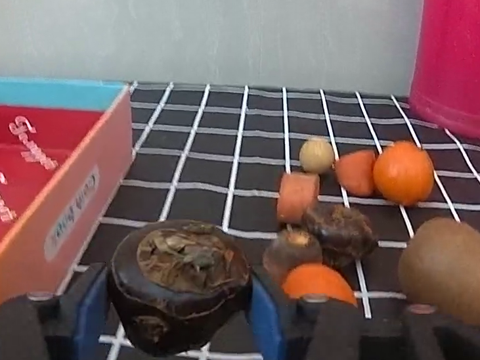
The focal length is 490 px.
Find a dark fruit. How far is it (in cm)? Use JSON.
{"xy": [180, 279], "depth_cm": 11.3}
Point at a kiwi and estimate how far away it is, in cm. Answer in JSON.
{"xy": [450, 267], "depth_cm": 19.6}
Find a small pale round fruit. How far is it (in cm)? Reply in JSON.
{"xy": [315, 155], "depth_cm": 33.6}
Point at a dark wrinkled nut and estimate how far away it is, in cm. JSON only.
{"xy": [345, 235], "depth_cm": 24.3}
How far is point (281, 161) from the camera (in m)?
0.37
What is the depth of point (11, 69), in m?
0.59
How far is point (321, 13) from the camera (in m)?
0.50
